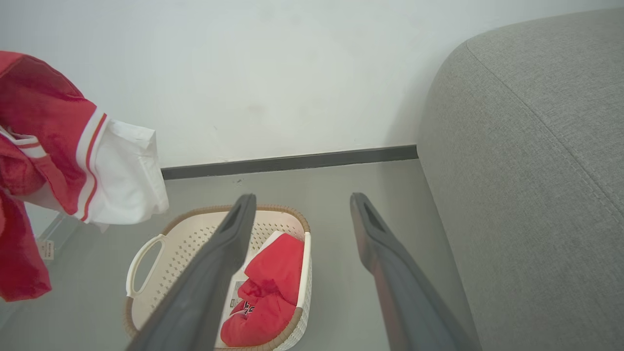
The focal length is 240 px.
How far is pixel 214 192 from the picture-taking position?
712 millimetres

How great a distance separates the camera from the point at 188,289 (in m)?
0.064

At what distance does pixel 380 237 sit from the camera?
3.26 inches

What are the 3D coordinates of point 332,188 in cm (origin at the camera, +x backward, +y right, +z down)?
(-63.0, 4.9, -1.5)

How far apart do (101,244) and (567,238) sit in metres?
0.963

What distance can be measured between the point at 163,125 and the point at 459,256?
2.411 ft

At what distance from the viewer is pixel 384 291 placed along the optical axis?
71 millimetres

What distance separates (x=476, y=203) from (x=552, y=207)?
9.6 centimetres

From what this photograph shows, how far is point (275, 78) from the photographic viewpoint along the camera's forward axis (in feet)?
1.668

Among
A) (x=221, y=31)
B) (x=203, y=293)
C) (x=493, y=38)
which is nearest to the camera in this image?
(x=203, y=293)

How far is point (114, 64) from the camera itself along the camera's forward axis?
0.508m

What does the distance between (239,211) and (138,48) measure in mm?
603

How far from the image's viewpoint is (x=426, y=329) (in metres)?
0.054

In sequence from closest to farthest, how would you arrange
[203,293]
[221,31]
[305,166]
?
[203,293], [221,31], [305,166]

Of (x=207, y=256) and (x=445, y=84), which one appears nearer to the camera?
(x=207, y=256)

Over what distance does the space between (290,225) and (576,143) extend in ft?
1.280

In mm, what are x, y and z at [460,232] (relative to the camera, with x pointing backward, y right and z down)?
(-326, 204, 53)

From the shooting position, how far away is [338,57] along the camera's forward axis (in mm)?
463

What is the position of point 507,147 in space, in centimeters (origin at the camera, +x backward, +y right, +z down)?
(-23.5, 19.7, -4.8)

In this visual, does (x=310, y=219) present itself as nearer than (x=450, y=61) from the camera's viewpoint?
No

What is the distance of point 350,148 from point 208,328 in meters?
0.606

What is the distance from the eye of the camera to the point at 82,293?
22.37 inches

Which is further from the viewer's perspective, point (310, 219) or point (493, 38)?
point (310, 219)
